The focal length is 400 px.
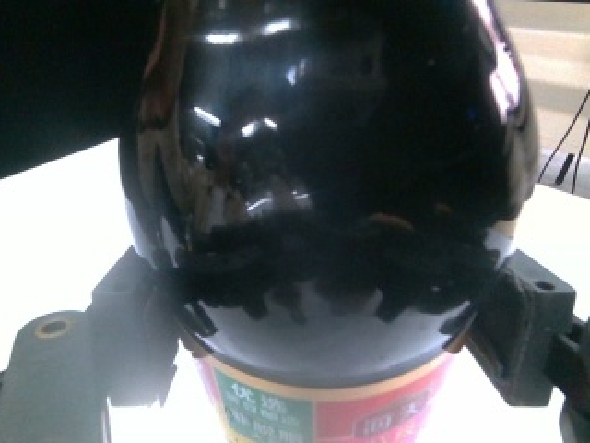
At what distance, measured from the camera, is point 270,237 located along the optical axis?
52mm

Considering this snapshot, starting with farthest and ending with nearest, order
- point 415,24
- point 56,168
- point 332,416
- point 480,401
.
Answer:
1. point 56,168
2. point 480,401
3. point 332,416
4. point 415,24

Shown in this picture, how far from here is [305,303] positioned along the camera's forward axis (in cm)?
5.5

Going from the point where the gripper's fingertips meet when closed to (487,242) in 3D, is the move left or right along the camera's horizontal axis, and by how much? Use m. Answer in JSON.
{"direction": "right", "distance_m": 0.023}

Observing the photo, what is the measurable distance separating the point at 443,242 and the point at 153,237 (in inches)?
1.67

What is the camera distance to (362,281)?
0.176 ft

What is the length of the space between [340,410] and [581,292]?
237mm

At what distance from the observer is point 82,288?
26.0 cm

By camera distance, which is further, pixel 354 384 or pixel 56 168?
pixel 56 168

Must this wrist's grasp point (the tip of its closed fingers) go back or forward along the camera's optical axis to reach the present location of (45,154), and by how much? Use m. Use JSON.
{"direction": "forward", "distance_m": 0.327}

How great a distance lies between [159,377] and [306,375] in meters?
0.033

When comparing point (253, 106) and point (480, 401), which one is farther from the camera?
point (480, 401)

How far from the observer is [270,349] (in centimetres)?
6.1

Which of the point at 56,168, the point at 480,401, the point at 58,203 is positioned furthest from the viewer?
the point at 56,168

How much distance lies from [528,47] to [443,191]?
1340 millimetres

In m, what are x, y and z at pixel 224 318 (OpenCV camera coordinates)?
(-0.011, 0.015, 0.060)

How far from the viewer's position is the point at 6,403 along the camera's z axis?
0.157ft

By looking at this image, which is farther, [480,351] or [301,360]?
[480,351]

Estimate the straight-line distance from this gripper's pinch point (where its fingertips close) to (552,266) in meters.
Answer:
0.219

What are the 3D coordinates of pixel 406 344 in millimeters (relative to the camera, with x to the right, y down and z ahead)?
(17, 19, 62)

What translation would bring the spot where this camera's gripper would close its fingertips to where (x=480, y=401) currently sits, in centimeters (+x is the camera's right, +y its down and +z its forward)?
(8.3, 7.8, 7.8)

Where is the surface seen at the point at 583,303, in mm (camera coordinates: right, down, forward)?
(165, 47, 236)

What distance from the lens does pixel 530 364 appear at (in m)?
0.076

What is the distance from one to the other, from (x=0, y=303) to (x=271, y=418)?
0.858 feet

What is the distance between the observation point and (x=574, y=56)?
1.086 m

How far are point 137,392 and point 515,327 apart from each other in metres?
0.072

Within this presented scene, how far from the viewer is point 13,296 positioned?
0.256 meters
